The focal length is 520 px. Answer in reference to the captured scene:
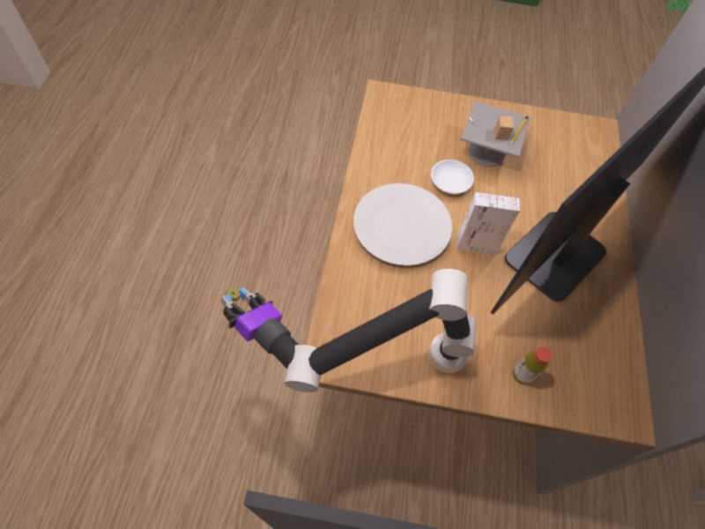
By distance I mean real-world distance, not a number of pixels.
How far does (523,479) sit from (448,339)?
0.908 metres

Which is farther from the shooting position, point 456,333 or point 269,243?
point 269,243

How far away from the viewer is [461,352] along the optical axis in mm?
1009

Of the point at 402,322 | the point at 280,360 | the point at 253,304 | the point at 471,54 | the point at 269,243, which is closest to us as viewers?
the point at 402,322

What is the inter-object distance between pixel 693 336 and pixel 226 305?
89.0 centimetres

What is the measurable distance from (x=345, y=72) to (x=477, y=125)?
138.6 centimetres

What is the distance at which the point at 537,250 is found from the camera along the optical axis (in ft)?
2.788

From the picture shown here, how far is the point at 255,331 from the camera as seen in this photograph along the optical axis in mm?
968

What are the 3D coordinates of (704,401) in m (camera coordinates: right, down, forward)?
(0.626, 0.244, 0.926)

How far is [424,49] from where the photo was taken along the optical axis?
2665 mm

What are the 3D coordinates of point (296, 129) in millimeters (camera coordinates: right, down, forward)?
(-252, -609, 2343)

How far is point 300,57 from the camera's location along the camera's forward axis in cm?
258.6

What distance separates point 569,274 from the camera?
1.229 metres

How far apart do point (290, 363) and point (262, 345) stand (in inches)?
2.73

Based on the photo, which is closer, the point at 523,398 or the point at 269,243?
the point at 523,398

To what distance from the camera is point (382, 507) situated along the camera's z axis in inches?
62.16

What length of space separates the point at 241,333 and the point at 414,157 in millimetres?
707

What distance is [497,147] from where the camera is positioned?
1306 millimetres

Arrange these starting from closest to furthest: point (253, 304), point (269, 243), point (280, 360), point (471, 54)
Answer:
point (280, 360) < point (253, 304) < point (269, 243) < point (471, 54)

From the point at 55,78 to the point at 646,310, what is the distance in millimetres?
2591

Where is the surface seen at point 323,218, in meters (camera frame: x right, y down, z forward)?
(-0.116, -0.187, 2.105)

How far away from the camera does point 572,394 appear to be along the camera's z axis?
109.2 cm

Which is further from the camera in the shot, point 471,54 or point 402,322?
point 471,54
